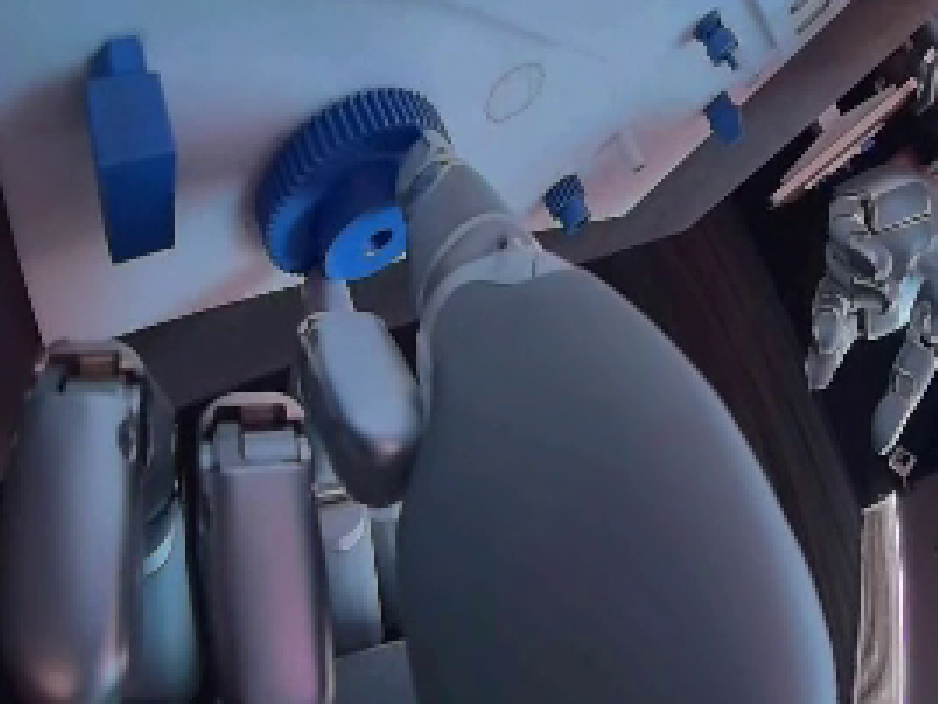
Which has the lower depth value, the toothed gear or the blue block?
blue block
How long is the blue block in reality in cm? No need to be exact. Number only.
3
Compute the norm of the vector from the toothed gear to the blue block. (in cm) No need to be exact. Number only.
7
